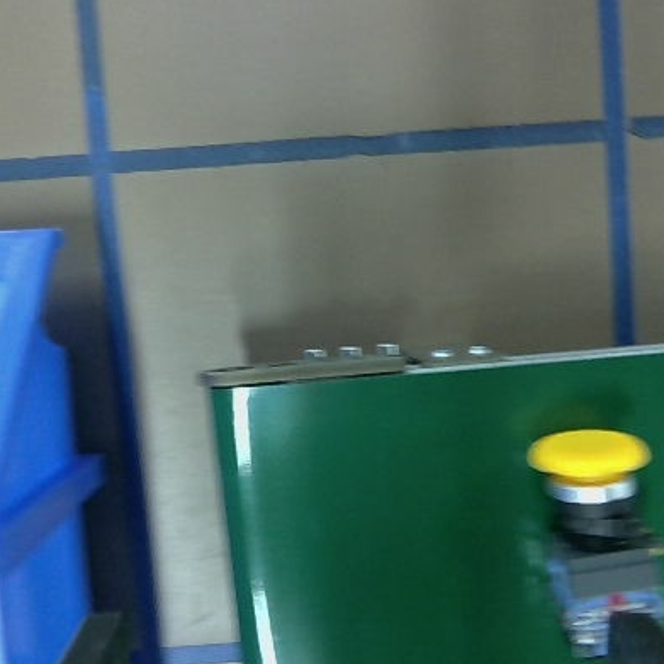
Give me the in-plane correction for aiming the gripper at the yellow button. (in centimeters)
right: 9.0 cm; up: 0.2 cm
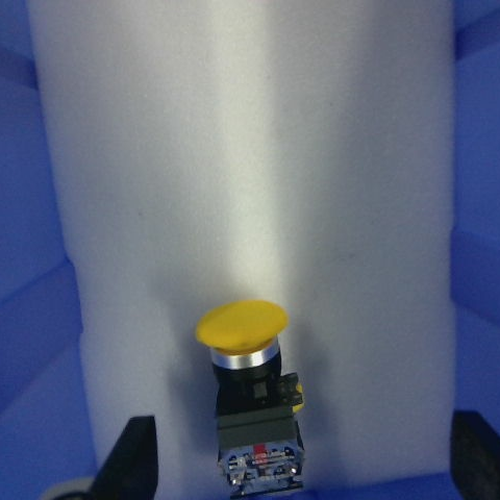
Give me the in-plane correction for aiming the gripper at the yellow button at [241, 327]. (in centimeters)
left: 2.2 cm; up: 2.1 cm
